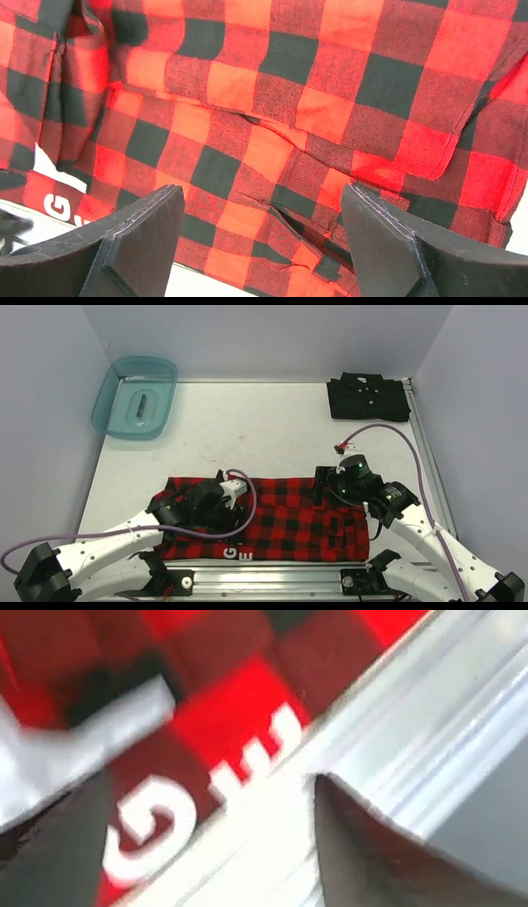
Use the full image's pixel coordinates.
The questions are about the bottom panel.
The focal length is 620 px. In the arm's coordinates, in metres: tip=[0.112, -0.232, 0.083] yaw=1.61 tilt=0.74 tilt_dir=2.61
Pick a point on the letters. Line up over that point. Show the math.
Letters: pixel (1, 745)
Going straight down, the gripper lands at: (141, 722)
Offset right in the picture ~ -0.043 m
Offset up in the picture ~ -0.001 m
Picture right, in the arm's axes = (cos(yaw), sin(yaw)) = (cos(1.61), sin(1.61)) = (-0.039, 0.999)
Picture up, in the arm's axes = (-sin(yaw), cos(yaw)) = (-0.999, -0.039)
Move = offset right * picture right + offset up * picture up = -0.043 * (-0.039, 0.999) + (-0.001) * (-0.999, -0.039) = (0.003, -0.043) m
Target = tip + move = (0.112, -0.232) + (0.003, -0.043) = (0.115, -0.275) m
Distance to move = sqrt(0.003**2 + (-0.043)**2) = 0.043 m
Lined up before the move (within 0.02 m)? 0.043 >= 0.02, so no
